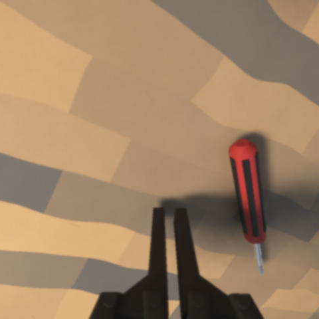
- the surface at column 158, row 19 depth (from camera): 3.8 in
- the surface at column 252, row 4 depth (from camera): 4.1 in
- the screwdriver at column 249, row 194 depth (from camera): 5.3 in
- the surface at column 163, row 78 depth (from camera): 4.2 in
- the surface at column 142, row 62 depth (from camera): 4.0 in
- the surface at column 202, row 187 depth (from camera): 5.6 in
